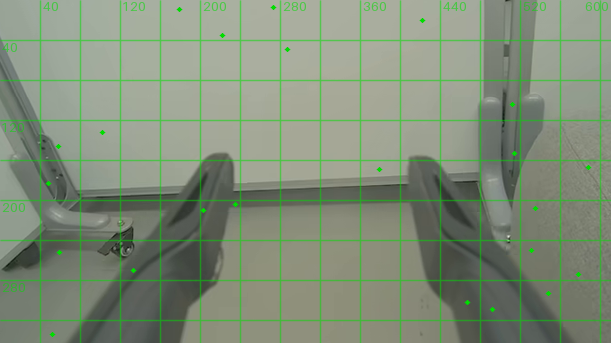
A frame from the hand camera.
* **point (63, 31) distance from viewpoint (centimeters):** 85
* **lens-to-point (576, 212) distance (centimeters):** 39
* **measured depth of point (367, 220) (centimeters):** 91
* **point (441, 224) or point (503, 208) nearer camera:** point (441, 224)
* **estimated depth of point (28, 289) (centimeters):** 93
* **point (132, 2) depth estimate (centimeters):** 79
